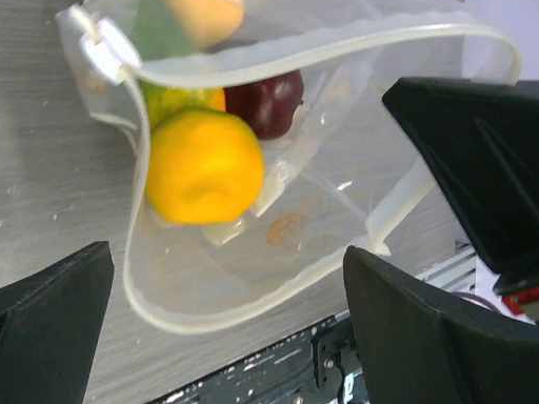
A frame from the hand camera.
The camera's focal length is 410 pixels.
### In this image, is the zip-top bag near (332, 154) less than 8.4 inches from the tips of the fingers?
no

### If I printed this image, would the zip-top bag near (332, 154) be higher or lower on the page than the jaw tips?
higher

